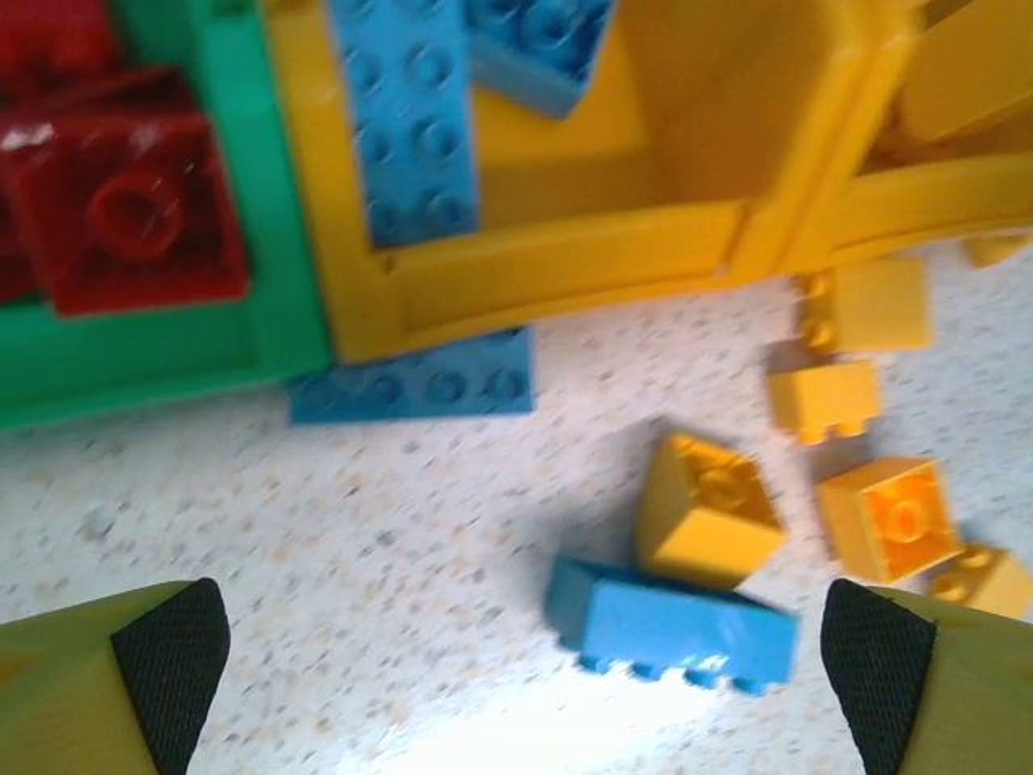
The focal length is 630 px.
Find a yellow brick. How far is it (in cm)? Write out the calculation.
Position in the image: (888, 517)
Edges: (831, 539), (945, 501)
Apparent size = √((945 - 831)² + (539 - 501)²) = 120 px
Actual size ≈ 3.7 cm
Depth = focal length × actual size / apparent size = 630 × 3.7 / 120 = 19.4 cm
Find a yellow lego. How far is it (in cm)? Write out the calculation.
Position in the image: (707, 528)
Edges: (644, 497), (783, 538)
Apparent size = √((783 - 644)² + (538 - 497)²) = 145 px
Actual size ≈ 4.0 cm
Depth = focal length × actual size / apparent size = 630 × 4.0 / 145 = 17.4 cm
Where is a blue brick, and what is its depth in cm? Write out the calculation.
Position in the image: (615, 614)
Edges: (546, 608), (790, 653)
Apparent size = √((790 - 546)² + (653 - 608)²) = 248 px
Actual size ≈ 6.8 cm
Depth = focal length × actual size / apparent size = 630 × 6.8 / 248 = 17.3 cm
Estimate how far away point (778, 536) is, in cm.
17.4
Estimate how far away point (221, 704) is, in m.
0.164
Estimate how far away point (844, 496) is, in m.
0.198
